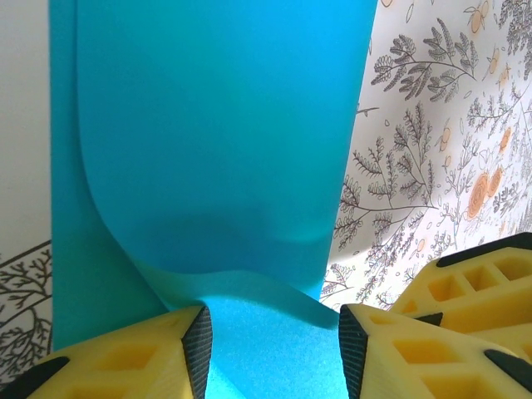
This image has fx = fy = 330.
Input: The sheet seen at x=225, y=149 is how far from the camera in cm? No need to be exact.
Output: 9 centimetres.
Input: In the wrist cam, what up/down offset separates the end effector's pointing axis from the sheet seen at x=225, y=149 in cm? No need to be exact.
Output: Up 5 centimetres.
